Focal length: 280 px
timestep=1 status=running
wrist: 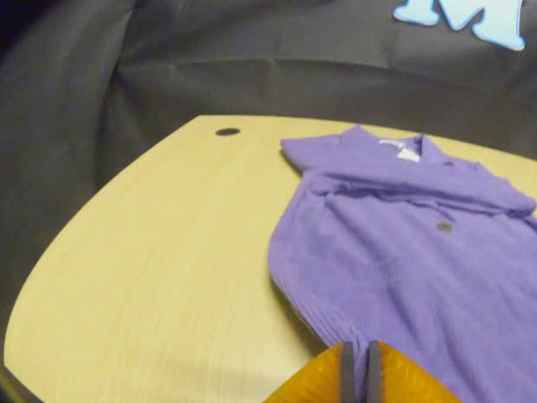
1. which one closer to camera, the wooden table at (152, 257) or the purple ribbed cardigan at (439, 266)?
I'd say the purple ribbed cardigan.
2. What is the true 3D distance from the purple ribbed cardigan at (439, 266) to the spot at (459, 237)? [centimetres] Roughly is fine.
Somewhere around 8 cm.
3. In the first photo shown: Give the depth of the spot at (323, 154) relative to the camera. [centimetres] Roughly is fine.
Looks like 48 cm.
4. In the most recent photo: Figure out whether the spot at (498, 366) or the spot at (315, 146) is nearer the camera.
The spot at (498, 366), by the look of it.
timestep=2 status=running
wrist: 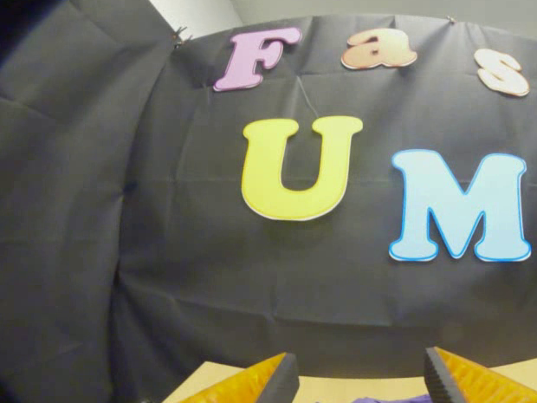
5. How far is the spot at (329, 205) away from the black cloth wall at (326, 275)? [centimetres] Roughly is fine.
Close to 22 cm.
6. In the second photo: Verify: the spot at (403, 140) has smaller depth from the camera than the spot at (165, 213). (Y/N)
Y
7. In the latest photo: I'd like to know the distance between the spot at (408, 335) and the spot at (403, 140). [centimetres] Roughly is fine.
Just about 63 cm.
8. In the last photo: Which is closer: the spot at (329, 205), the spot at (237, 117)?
Going with the spot at (329, 205).
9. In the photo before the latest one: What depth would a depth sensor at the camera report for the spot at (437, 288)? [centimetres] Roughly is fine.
23 cm or so.
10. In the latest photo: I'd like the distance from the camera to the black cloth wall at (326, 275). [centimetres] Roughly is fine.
Around 69 cm.
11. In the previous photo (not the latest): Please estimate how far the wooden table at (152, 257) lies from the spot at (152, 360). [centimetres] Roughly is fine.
approx 15 cm
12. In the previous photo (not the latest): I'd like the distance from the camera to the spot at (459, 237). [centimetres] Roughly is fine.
Estimated at 30 cm.
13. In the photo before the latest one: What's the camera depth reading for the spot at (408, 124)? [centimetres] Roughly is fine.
Somewhere near 72 cm.
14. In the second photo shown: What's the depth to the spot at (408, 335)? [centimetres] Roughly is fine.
Around 58 cm.
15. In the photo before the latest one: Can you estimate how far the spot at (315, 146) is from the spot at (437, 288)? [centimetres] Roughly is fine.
Approximately 37 cm.
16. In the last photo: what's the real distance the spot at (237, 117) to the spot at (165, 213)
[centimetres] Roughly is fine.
That's roughly 44 cm.
